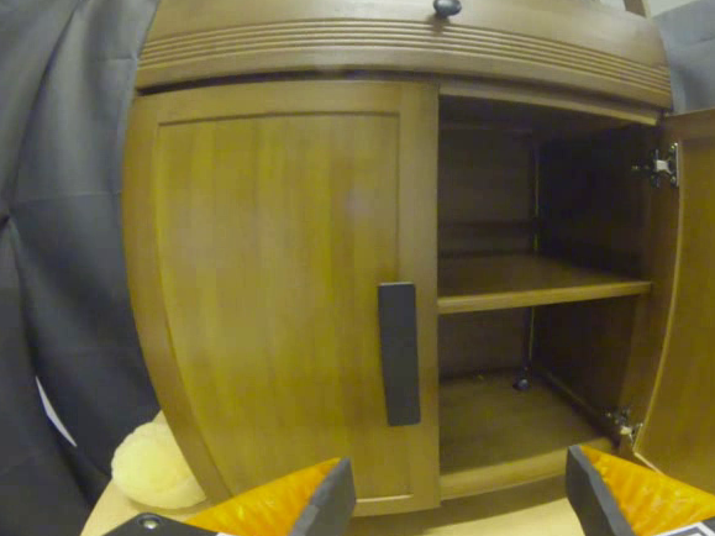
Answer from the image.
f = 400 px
Tell me the distance between the spot at (x=448, y=502) and the spot at (x=662, y=282). [centimeters] Leave out the unit.
50.9
camera-to-spot at (x=662, y=282) minus camera-to-spot at (x=141, y=148)? [centimeters] Leave out the unit.
6.3
how far away is the spot at (x=217, y=153) from the camera in this shot
[centimeters] Leave out the unit.
32.5
Need depth of the spot at (x=609, y=52) from the camera. [centimeters] Leave out the unit.
31.6
depth from camera for the spot at (x=448, y=502)
[centimeters] Leave out the unit.
53.4
From where this photo was taken, how far away is the spot at (x=410, y=143)? [centimeters] Leave out the unit.
33.4
